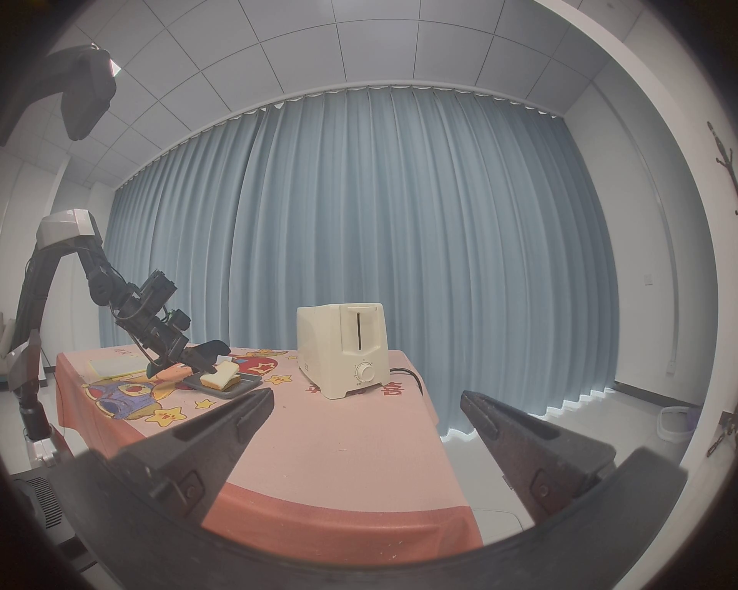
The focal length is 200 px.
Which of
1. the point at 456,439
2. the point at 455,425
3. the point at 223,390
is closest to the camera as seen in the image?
the point at 223,390

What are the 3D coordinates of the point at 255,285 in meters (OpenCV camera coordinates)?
(-0.762, -0.069, 1.233)

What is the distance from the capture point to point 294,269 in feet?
4.06

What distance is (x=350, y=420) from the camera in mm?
247

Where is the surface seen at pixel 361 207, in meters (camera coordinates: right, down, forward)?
(-0.054, -0.571, 1.235)

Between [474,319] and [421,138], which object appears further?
[421,138]

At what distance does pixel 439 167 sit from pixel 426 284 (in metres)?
0.84

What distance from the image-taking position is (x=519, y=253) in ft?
3.69

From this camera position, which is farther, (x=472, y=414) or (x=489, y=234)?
(x=489, y=234)

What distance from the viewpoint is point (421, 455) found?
0.17 metres

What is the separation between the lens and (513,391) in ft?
3.56

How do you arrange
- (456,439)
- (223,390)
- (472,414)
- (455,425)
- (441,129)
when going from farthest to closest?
(441,129) → (455,425) → (456,439) → (223,390) → (472,414)

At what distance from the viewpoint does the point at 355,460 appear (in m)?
0.17

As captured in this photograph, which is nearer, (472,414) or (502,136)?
(472,414)

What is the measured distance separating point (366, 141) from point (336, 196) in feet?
1.70

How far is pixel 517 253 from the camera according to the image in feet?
3.70

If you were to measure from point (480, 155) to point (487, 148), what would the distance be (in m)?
0.12

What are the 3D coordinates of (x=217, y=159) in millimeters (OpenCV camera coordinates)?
(-1424, -1278, 1364)

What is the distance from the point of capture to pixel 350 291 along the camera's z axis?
1.20m

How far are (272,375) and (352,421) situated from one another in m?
0.27

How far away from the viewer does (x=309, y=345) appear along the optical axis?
0.38 metres

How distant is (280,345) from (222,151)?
1907mm

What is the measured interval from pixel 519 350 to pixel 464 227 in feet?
2.88
